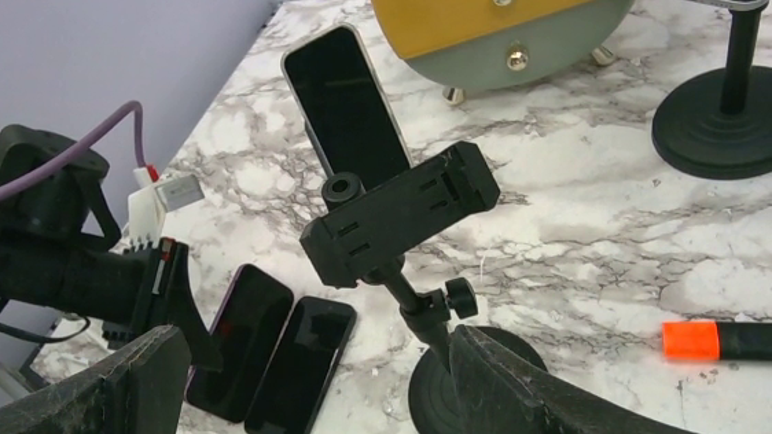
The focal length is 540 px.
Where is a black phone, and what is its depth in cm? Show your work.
Location: (352, 128)
Edges: (306, 128), (383, 95)
Size in pixels = sqrt((383 - 306)^2 + (128 - 95)^2) = 84 px
Actual size ≈ 7.6 cm
Depth = focal length * actual size / size in pixels = 540 * 7.6 / 84 = 48.9 cm
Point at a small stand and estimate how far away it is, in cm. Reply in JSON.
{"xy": [712, 125], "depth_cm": 43.4}
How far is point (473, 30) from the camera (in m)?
0.493
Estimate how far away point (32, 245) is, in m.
0.382
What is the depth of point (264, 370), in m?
0.535
